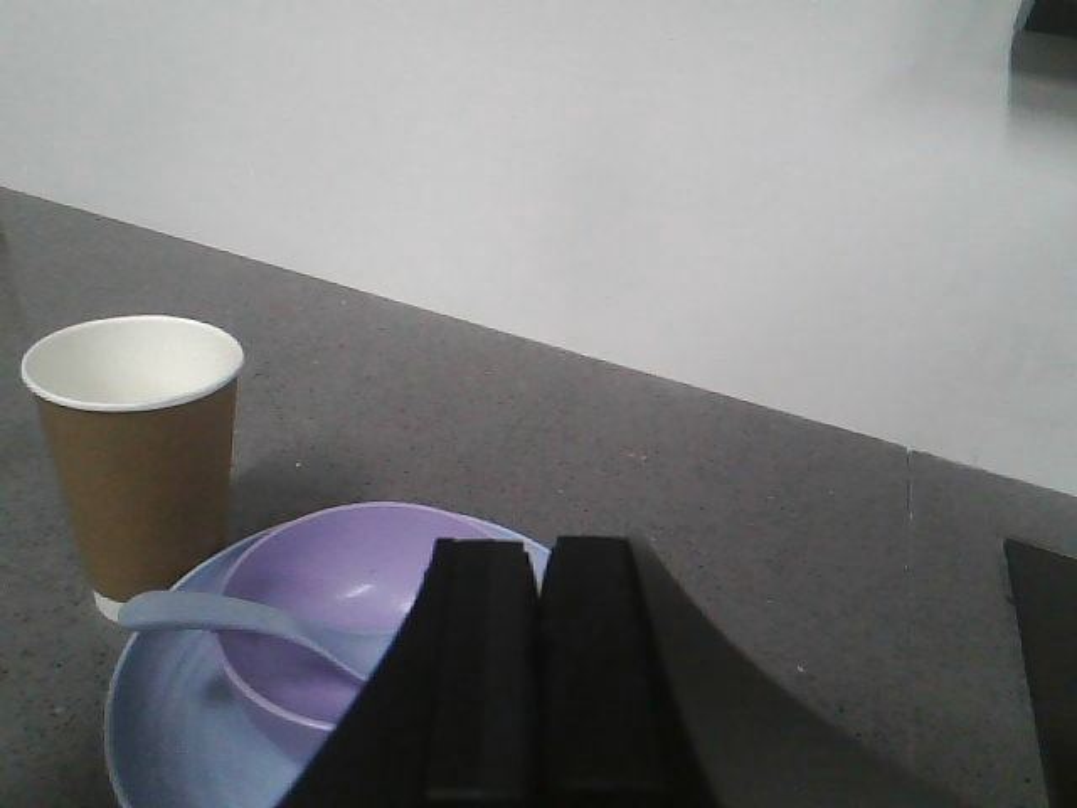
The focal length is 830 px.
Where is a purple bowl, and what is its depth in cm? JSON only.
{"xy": [345, 564], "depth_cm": 40.4}
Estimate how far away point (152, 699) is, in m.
0.348
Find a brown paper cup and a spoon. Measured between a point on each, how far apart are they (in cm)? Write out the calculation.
Brown paper cup: pixel (110, 413), depth ≈ 33.6 cm
Spoon: pixel (165, 610), depth ≈ 30.9 cm
Offset in the image plane ≈ 7.9 cm
Depth offset = 33.6 − 30.9 = 2.7 cm
Total distance = √(offset in the image plane² + depth offset²) = √(7.9² + 2.7²) = 8.3 cm
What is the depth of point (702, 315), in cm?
69.3
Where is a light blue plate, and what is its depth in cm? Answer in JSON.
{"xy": [185, 748], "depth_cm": 33.6}
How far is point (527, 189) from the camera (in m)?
0.712
